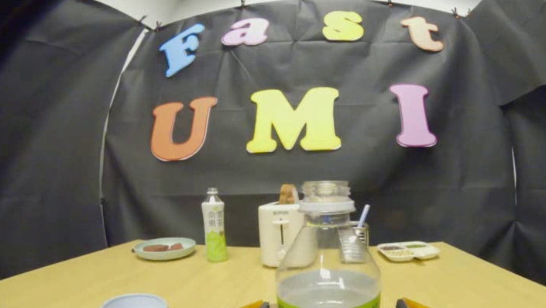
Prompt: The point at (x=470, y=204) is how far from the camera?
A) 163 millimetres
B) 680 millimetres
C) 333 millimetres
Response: B

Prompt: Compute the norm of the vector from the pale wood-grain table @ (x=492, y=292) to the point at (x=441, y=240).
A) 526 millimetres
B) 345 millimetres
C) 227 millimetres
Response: A

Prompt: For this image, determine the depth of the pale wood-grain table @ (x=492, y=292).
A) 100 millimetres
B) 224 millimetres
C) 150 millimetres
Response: B

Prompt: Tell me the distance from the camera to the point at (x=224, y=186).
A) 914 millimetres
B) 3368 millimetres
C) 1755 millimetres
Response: A

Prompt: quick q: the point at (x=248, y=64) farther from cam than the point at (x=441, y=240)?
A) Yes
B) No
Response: A

